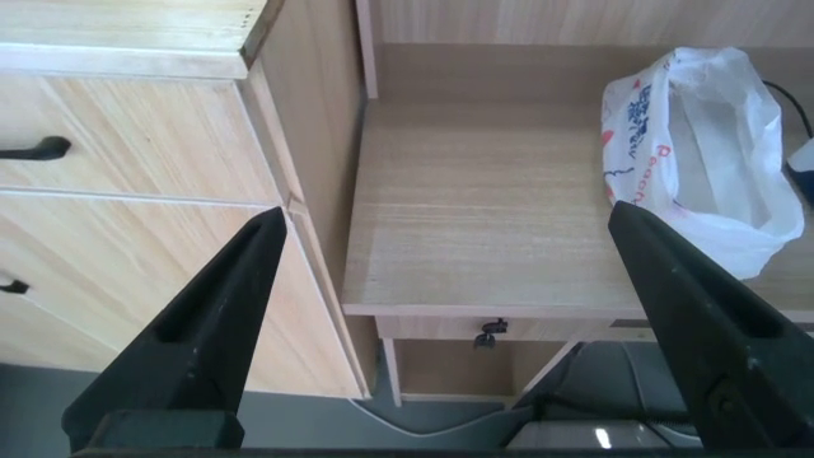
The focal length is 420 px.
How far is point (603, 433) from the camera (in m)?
1.002
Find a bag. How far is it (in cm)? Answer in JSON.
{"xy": [706, 152], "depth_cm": 55.4}
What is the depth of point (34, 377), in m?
1.116
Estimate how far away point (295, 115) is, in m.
0.349
